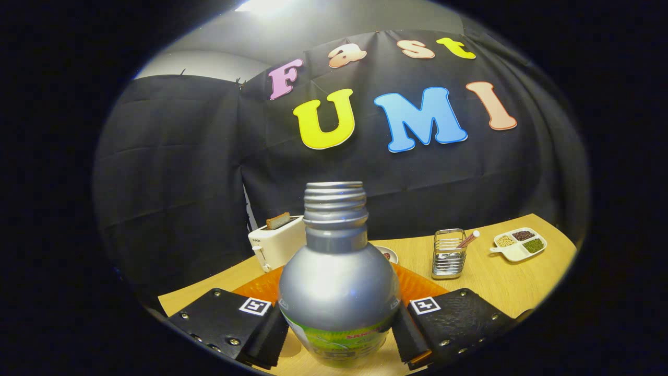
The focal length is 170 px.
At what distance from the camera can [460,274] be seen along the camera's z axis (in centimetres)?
25.8

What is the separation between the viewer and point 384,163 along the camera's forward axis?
0.637m

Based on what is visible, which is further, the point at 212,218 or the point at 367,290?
the point at 212,218

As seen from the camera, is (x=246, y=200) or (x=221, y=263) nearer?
(x=221, y=263)

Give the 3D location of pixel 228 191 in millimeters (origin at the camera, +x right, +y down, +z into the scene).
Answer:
(-696, -20, 926)

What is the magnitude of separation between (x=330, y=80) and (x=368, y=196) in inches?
26.82

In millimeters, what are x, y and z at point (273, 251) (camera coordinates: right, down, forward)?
(-188, 188, 446)

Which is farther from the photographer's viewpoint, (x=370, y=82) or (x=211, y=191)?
(x=211, y=191)

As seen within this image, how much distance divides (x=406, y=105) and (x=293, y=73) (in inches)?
28.62

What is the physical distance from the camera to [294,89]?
0.761 m

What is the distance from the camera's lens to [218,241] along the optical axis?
2.672ft

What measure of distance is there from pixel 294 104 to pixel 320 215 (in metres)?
0.918

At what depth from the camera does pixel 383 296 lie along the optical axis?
66mm

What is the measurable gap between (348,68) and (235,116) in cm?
89.8

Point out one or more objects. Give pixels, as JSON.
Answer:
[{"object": "small white dish", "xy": [389, 254]}]

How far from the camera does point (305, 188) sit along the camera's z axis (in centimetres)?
80.3

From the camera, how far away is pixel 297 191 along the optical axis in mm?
828

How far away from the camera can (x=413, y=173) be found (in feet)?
1.961
